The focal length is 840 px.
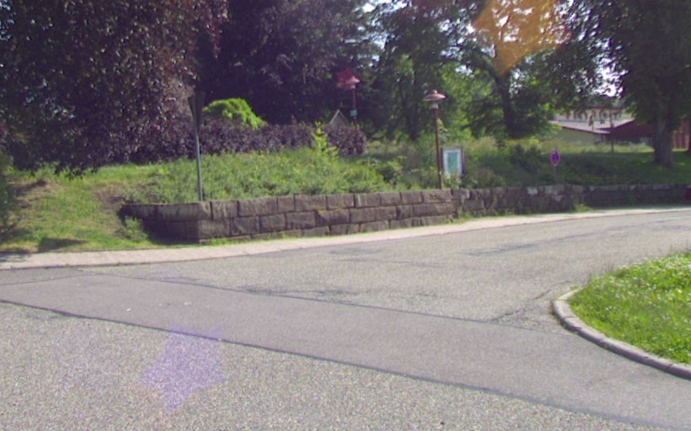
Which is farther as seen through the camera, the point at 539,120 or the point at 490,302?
the point at 539,120

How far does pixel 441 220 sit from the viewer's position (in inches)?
894

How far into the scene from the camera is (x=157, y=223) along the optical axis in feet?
51.1

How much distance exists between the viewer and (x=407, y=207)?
834 inches

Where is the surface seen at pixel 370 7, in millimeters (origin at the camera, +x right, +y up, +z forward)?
(2122, 18300, 75589)

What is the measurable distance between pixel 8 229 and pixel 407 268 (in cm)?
708

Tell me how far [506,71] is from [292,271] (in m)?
60.8

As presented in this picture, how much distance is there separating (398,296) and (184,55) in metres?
7.54

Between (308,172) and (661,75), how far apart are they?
2686 cm

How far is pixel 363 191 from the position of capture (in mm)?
20475

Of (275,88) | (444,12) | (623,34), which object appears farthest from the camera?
(444,12)

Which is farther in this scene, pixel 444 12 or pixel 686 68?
pixel 444 12

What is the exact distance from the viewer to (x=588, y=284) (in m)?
9.85

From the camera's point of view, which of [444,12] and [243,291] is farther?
[444,12]

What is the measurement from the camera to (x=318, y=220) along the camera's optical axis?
17.8m

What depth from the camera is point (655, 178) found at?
141 ft

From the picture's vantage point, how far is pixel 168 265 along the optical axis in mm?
12616

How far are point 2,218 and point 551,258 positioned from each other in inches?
344

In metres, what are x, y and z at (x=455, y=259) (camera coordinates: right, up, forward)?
(1.59, -0.62, 12.76)

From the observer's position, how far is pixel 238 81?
5717 cm

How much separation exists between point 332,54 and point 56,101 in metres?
47.9

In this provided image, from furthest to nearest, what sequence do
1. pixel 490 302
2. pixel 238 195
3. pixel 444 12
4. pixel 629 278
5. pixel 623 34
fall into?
pixel 444 12, pixel 623 34, pixel 238 195, pixel 629 278, pixel 490 302

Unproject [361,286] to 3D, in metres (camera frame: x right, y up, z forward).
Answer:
(0.16, -0.80, 9.85)
